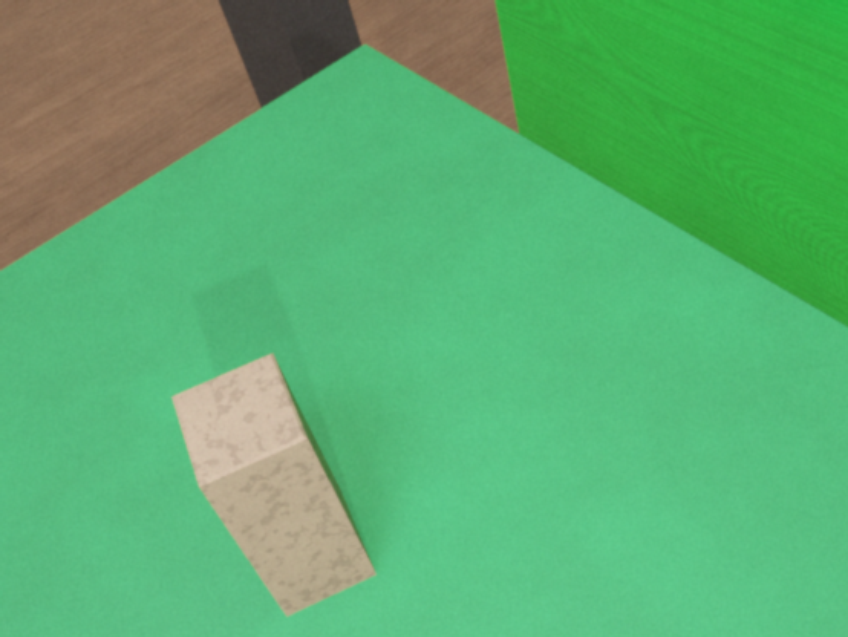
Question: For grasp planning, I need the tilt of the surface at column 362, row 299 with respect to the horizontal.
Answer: About 0°.

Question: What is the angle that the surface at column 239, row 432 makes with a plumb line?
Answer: About 90°.

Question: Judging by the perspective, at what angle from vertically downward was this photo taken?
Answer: About 44°.

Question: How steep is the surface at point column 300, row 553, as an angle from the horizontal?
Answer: About 90°.

